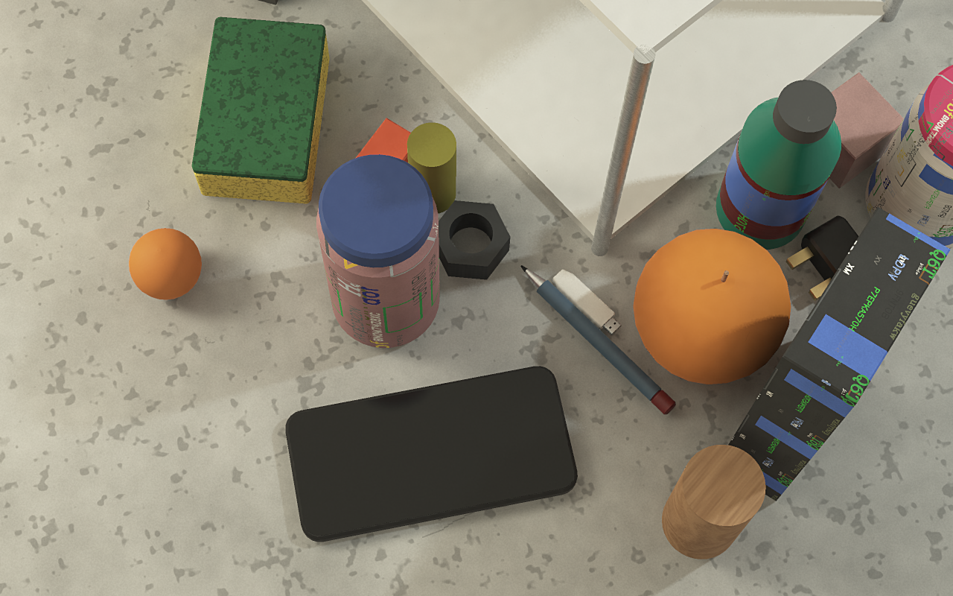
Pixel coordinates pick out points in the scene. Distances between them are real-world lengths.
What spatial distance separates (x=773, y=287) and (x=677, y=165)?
124 mm

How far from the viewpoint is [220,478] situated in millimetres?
846

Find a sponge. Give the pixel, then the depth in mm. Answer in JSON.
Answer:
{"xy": [261, 110], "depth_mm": 885}

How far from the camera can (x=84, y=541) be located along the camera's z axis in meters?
0.832

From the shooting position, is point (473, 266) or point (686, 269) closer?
point (686, 269)

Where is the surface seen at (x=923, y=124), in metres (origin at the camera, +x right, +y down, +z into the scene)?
(0.230, -0.090, 0.804)

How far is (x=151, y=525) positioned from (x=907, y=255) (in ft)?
1.366

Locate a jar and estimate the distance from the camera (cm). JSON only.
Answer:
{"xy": [380, 249], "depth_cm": 75.3}

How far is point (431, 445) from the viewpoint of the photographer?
2.775 ft

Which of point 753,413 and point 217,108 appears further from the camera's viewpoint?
point 217,108

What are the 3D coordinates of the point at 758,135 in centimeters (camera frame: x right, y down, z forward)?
(14.7, -8.5, 81.5)

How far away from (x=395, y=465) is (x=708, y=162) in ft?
0.852

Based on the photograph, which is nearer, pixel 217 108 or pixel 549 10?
pixel 217 108

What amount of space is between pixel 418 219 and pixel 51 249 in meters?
0.253

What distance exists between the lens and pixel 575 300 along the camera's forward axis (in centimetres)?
87.9

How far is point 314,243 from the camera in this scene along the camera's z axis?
89.6cm

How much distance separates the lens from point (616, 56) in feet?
3.066

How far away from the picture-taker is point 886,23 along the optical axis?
3.131 feet

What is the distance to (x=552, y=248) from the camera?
89.7 centimetres
